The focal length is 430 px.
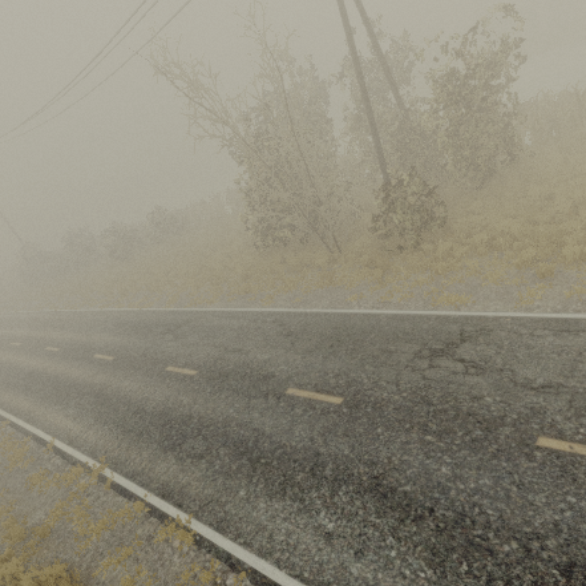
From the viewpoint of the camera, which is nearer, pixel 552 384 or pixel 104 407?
pixel 552 384

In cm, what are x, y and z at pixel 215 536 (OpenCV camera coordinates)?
(-143, 455, 764)

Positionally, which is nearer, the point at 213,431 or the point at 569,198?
the point at 213,431

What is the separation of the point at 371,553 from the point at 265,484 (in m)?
2.78

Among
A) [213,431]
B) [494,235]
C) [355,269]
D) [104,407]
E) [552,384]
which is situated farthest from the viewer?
[355,269]

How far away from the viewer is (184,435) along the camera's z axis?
10.8 meters

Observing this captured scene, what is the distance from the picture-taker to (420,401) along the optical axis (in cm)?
818

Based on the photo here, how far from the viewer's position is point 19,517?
11207 mm

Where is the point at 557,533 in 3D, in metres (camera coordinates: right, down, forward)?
(3.51, 3.19, 5.03)

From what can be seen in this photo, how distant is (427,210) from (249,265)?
9797mm

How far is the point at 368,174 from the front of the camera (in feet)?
75.9

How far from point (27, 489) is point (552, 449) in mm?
13459

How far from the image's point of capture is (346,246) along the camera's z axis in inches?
692

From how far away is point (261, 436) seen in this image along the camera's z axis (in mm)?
9415

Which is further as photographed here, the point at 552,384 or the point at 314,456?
the point at 314,456

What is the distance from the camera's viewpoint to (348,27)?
16.0m

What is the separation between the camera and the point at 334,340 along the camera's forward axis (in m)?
11.7

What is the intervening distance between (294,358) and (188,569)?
5.72 meters

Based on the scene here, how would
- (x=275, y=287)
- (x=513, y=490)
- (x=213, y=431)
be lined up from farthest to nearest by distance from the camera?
(x=275, y=287) → (x=213, y=431) → (x=513, y=490)

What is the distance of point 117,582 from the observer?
7902 mm

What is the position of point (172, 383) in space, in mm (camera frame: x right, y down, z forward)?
(-3751, 2897, 13525)

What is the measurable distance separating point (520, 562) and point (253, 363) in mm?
8665

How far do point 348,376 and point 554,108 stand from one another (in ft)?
57.8
